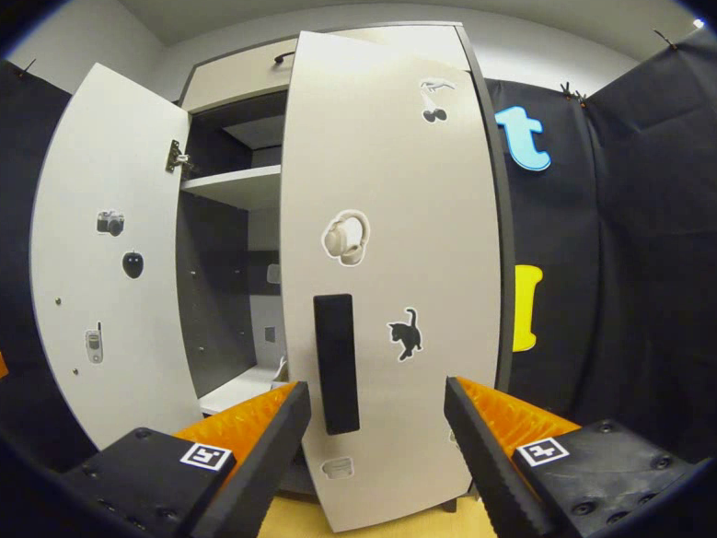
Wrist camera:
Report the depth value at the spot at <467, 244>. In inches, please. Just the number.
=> 12.7
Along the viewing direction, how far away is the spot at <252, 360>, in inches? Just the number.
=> 26.8
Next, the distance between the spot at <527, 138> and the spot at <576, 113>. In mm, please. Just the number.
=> 355
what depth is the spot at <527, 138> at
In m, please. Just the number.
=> 0.803
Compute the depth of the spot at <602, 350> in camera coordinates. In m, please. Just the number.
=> 0.750
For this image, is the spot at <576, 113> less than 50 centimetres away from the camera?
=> No.
